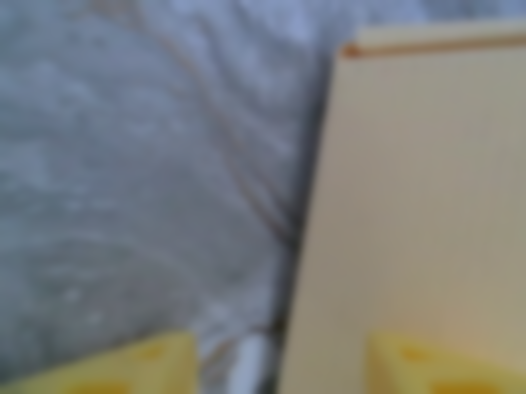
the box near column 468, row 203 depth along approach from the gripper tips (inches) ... 0.6
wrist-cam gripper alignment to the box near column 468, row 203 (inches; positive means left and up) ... (-1.6, +1.2)
